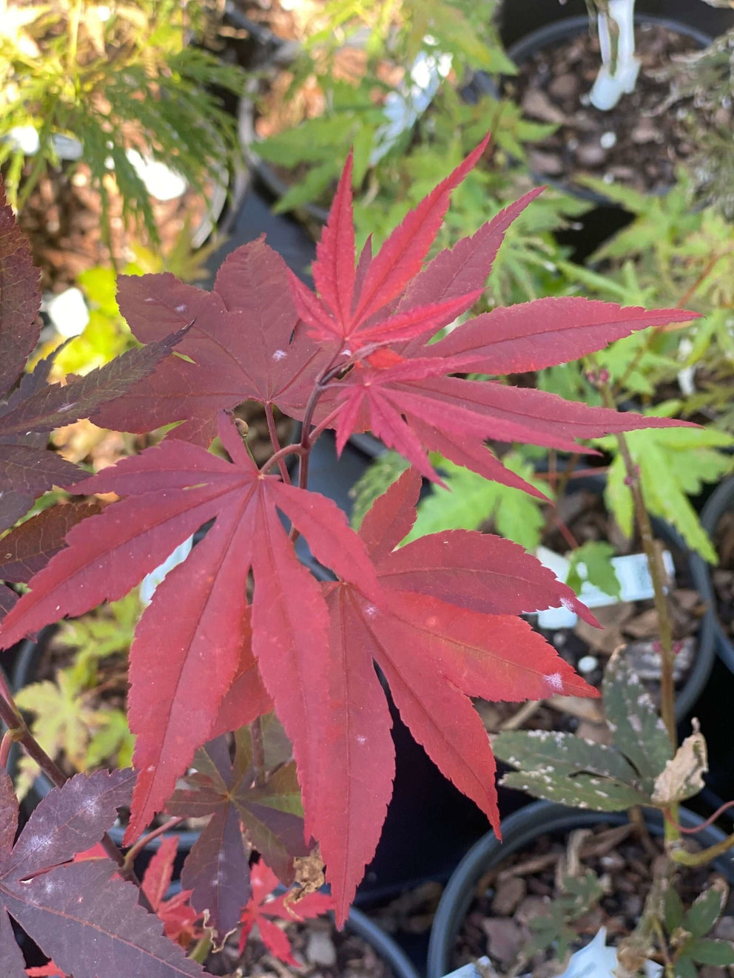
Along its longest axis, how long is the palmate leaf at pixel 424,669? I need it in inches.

4.1 in

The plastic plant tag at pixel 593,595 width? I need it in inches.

0.8 in

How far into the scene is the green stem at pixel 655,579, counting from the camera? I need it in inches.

15.7 in

